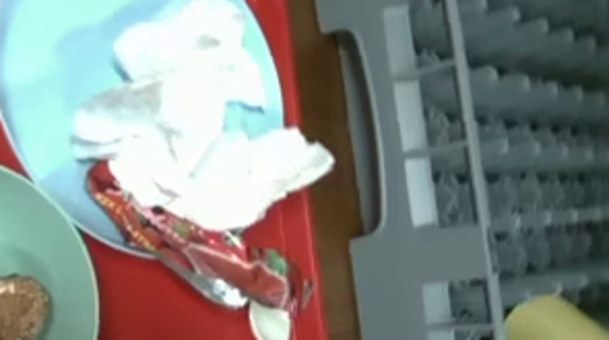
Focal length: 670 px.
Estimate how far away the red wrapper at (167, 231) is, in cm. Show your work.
True span ≈ 12.2 cm
Endpoints: (89, 191), (306, 302)
Apparent span = sqrt((306 - 89)^2 + (302 - 191)^2) = 244 px
Depth = focal length * true span / apparent span = 670 * 12.2 / 244 = 33.5 cm
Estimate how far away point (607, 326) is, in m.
0.649
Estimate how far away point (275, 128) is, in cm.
41.4
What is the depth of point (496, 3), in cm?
52.7
